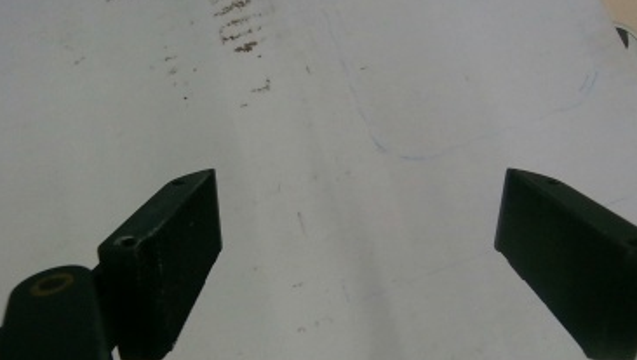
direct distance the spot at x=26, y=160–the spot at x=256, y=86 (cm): 16.3
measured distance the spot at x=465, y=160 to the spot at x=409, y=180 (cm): 4.1
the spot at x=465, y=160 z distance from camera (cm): 25.7
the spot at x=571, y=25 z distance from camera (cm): 27.4
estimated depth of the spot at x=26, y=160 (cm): 25.6
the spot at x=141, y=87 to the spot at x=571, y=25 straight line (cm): 31.6
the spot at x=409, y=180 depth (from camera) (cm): 25.5
